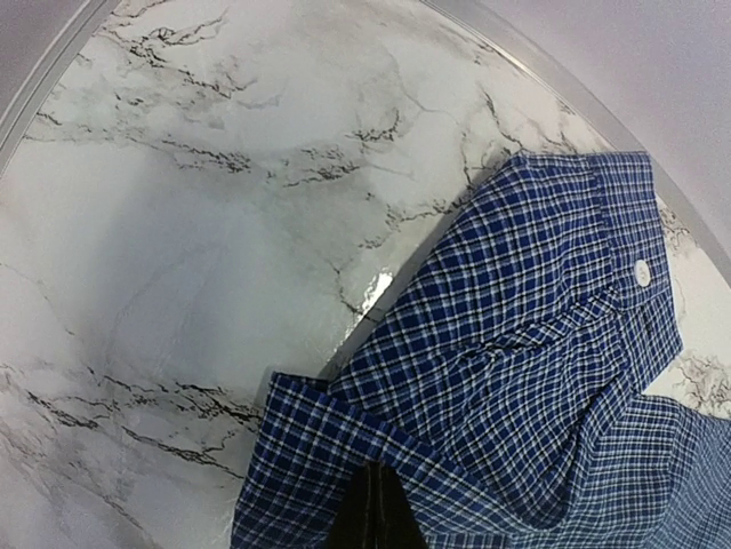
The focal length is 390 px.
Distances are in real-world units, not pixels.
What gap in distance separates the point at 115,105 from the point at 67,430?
0.375 ft

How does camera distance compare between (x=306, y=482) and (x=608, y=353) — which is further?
(x=608, y=353)

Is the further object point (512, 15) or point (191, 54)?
point (512, 15)

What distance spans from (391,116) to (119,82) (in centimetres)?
10.0

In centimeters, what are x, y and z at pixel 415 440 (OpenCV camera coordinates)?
(1.2, 4.6, 10.4)

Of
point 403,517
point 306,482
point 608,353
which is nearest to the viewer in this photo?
point 403,517

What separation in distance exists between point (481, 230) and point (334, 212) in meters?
0.047

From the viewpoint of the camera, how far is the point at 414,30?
0.131 m

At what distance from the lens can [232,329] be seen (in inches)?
4.51

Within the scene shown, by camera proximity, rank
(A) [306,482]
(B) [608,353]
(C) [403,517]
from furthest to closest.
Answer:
(B) [608,353] > (A) [306,482] > (C) [403,517]

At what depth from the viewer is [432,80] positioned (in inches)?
5.22

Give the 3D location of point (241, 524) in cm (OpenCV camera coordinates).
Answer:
(-4.1, 7.6, 10.0)

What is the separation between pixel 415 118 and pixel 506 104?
4.3 centimetres

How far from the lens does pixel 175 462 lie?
108mm

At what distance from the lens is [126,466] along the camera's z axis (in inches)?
4.07

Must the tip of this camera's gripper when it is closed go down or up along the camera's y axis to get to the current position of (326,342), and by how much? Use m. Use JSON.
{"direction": "up", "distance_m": 0.034}

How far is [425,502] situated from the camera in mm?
106

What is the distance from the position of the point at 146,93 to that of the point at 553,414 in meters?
0.191

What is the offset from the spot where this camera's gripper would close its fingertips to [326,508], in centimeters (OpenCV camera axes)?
(-1.5, 1.3, 0.7)

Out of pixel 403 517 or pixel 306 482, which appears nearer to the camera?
pixel 403 517

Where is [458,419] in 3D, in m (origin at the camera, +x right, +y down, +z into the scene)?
(0.028, 0.045, 0.119)

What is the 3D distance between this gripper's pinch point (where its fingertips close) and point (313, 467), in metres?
0.020

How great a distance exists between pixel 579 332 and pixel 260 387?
118mm

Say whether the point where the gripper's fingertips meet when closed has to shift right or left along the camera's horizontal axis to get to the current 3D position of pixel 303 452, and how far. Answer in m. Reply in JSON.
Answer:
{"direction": "left", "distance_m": 0.021}

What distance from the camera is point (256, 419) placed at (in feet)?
0.379

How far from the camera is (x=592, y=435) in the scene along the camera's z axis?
140mm

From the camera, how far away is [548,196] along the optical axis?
0.128 m
